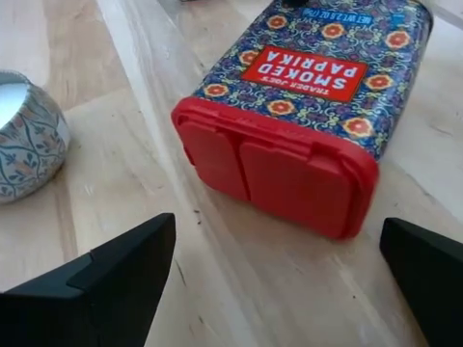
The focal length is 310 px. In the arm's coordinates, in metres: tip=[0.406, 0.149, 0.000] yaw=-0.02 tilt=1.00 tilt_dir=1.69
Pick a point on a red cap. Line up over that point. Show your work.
Red cap: pixel (275, 173)
Going straight down, the gripper lands at: (285, 239)
Gap right in the picture ~ 0.002 m
Gap up in the picture ~ 0.007 m
Picture right, in the arm's axes = (cos(yaw), sin(yaw)) = (cos(-0.02), sin(-0.02)) = (1.000, -0.020)
Picture up, in the arm's axes = (-sin(yaw), cos(yaw)) = (0.020, 1.000)
Move = gap right * picture right + gap up * picture up = 0.002 * (1.000, -0.020) + 0.007 * (0.020, 1.000) = (0.002, 0.007) m
New position = tip + move = (0.406, 0.149) + (0.002, 0.007) = (0.408, 0.156) m
Length of the move = sqrt(0.002**2 + 0.007**2) = 0.007 m
Lined up to begin with (within 0.02 m)? 0.007 < 0.02, so yes
